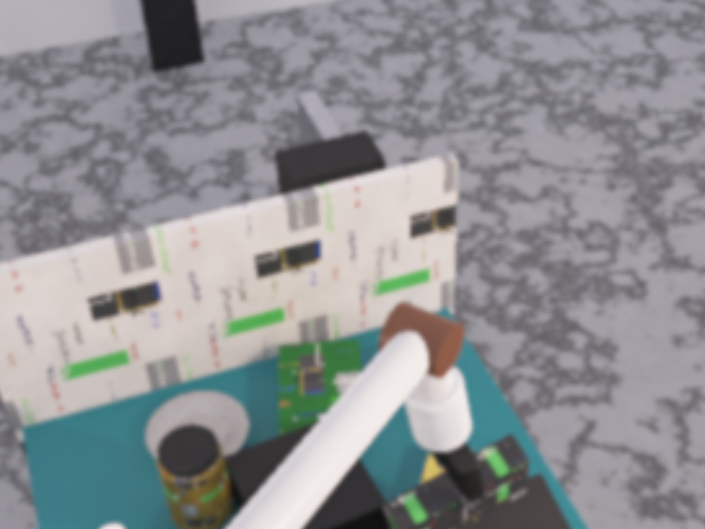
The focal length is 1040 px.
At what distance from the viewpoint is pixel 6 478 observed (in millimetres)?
2418

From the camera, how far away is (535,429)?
2.466 meters

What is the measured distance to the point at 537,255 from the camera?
2.951 m

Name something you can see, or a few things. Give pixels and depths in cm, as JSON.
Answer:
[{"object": "jar", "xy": [195, 478], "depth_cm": 125.3}]

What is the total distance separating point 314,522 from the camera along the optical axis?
1255 mm

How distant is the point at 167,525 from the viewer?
1.339m

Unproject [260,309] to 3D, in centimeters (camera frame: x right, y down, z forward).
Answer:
(-13.3, 6.7, 150.2)

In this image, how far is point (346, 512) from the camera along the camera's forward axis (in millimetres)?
1265

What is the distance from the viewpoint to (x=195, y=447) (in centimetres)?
126.8

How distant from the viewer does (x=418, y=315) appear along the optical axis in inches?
38.28
